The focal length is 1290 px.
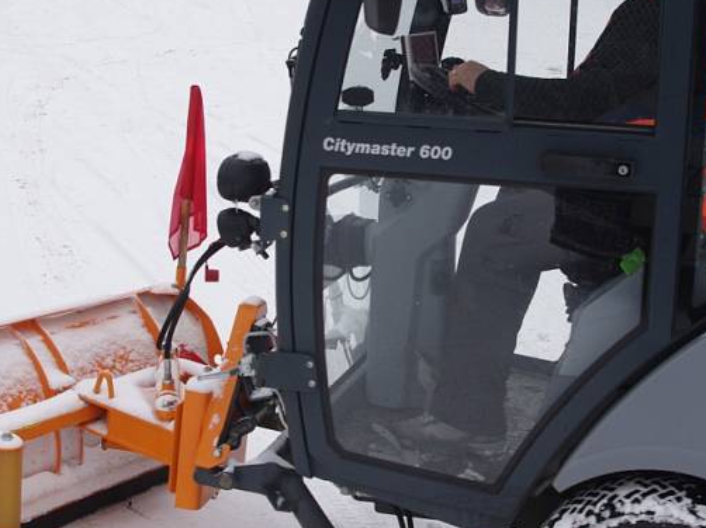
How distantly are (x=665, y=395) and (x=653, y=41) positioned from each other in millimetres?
786

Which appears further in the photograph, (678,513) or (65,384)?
(65,384)

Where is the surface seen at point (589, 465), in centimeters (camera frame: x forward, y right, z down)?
(296, 54, 46)

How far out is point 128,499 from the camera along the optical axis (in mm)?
4242

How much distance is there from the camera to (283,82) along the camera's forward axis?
11.5m

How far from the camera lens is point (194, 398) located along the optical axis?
11.8 ft

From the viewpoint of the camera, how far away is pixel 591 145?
286cm

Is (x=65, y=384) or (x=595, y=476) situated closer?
(x=595, y=476)

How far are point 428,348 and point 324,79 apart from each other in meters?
0.71

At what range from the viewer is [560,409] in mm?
3020

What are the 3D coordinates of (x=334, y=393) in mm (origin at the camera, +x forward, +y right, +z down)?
(3304, -48, 332)

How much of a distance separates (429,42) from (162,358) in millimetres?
1600

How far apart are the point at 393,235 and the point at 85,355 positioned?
152cm

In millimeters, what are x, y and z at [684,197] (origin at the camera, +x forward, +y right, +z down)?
(2812, 726, -146)

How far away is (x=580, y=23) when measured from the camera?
2871 millimetres

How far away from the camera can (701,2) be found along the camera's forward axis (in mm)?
2743

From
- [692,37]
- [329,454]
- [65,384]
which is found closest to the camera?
[692,37]

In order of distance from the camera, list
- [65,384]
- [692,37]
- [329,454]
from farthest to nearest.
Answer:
[65,384] > [329,454] > [692,37]

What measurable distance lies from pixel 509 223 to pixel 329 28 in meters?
0.62

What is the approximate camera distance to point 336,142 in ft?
10.1

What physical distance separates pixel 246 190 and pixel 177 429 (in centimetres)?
77

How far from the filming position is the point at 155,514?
13.7 feet
